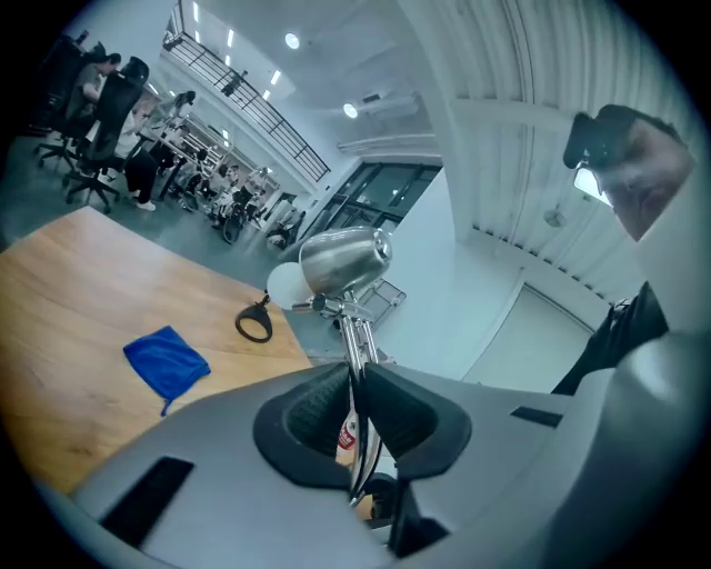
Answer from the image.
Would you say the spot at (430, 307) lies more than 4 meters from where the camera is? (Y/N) N
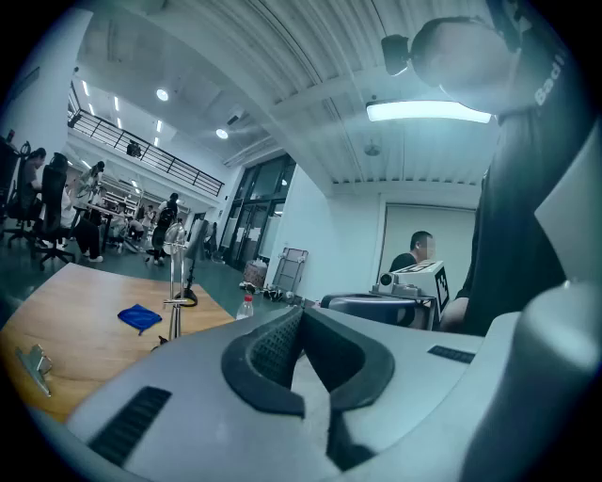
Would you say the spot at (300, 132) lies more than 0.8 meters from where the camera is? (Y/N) Y
